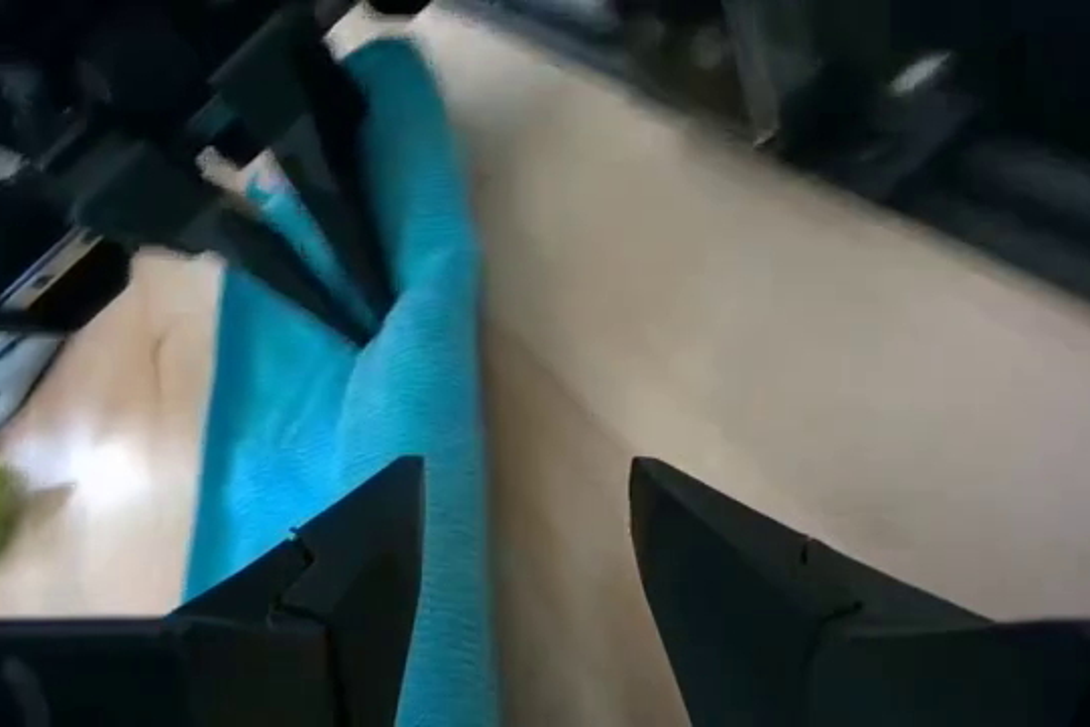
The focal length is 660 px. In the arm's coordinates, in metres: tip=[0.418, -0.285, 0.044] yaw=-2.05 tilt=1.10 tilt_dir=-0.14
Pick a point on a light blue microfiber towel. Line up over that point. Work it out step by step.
Light blue microfiber towel: at (275, 437)
Spot straight below the gripper: (598, 540)
Error right in the image: about -0.096 m
Error up in the image: about 0.052 m
Image right, in the arm's axes = (cos(yaw), sin(yaw)) = (cos(-2.05), sin(-2.05)) = (-0.461, -0.887)
Image up, in the arm's axes = (-sin(yaw), cos(yaw)) = (0.887, -0.461)
Move = error right * image right + error up * image up = -0.096 * (-0.461, -0.887) + 0.052 * (0.887, -0.461) = (0.090, 0.061) m
Goal = tip + move = (0.418, -0.285) + (0.090, 0.061) = (0.508, -0.224) m
Length of the move = sqrt(0.090^2 + 0.061^2) = 0.109 m
Lined up to begin with (within 0.02 m)? 0.109 >= 0.02, so no
